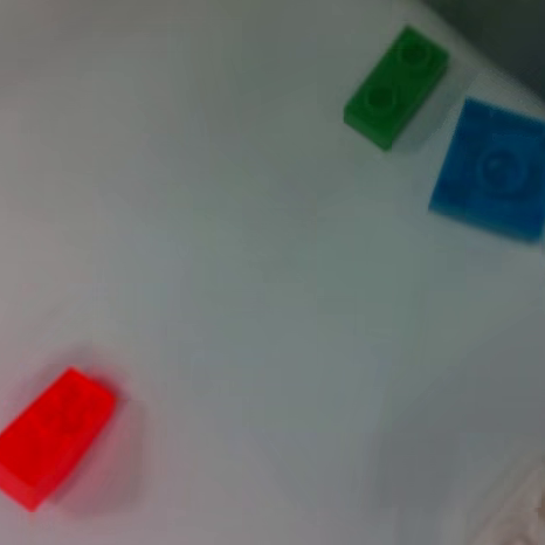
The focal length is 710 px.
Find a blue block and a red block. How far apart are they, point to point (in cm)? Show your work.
Blue block: pixel (505, 161), depth ≈ 20.4 cm
Red block: pixel (45, 442), depth ≈ 18.3 cm
Difference across the image ≈ 14.5 cm
Depth difference = 20.4 − 18.3 = 2.1 cm
Straight-line distance = √(difference across the image² + depth difference²) = √(14.5² + 2.1²) = 14.7 cm
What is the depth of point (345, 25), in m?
0.219
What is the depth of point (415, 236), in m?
0.208
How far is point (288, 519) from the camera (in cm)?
19.4
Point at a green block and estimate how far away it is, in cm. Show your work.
Pixel: (406, 74)
Edges: (362, 133), (430, 41)
Apparent span = √((430 − 362)² + (133 − 41)²) = 114 px
Physical span ≈ 3.3 cm
Depth = focal length × physical span ÷ apparent span = 710 × 3.3 ÷ 114 = 20.6 cm
